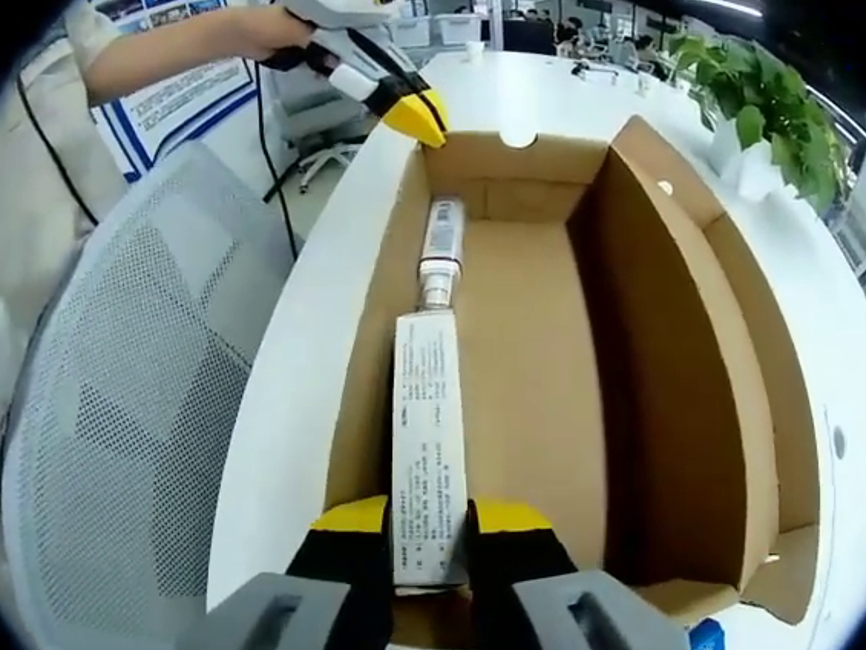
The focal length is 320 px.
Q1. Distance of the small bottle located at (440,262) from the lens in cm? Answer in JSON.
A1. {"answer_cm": 21.2}

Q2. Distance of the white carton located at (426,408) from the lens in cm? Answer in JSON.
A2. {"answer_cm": 12.3}

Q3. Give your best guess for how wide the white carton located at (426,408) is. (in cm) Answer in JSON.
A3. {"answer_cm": 2.6}

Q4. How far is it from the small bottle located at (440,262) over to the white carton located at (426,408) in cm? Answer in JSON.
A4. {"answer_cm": 12.2}

